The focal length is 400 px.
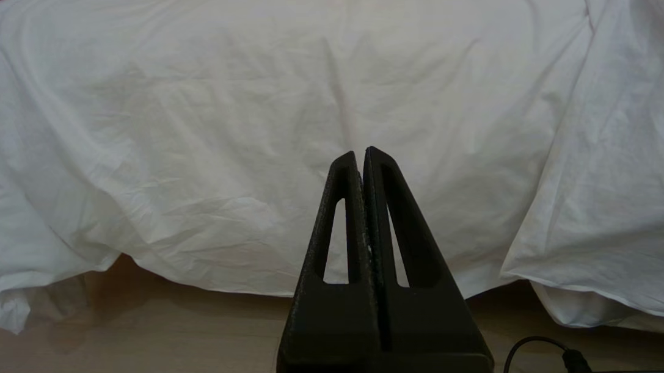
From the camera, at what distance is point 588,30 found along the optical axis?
0.462 meters

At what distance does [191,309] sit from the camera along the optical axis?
0.873 metres

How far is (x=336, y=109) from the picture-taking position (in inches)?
19.99

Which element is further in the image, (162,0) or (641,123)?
(162,0)

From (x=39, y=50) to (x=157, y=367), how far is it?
0.599 m

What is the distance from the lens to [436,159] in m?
0.492

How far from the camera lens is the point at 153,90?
20.78 inches

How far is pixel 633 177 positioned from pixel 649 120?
61 mm

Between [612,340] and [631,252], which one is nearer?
[631,252]

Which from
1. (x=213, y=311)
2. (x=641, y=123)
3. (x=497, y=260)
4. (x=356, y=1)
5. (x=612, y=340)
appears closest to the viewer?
(x=641, y=123)

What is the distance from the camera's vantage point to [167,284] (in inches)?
36.40

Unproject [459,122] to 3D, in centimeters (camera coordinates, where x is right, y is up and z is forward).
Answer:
(15.3, 7.7, 48.3)

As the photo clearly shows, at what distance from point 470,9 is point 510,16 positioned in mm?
48

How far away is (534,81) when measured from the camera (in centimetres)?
46.6

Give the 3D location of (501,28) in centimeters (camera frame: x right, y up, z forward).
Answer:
(20.7, 19.3, 48.4)

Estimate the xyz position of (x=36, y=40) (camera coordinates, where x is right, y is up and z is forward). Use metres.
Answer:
(-0.420, 0.208, 0.555)

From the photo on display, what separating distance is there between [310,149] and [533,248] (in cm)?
30.3

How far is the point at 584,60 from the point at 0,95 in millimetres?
754

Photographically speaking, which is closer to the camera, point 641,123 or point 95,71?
point 641,123

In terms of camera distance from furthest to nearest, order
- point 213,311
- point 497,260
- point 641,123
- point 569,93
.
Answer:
point 213,311 → point 497,260 → point 569,93 → point 641,123

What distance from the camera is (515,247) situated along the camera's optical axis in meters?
0.508

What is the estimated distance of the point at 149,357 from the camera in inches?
31.44

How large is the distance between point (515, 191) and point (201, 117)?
418 mm
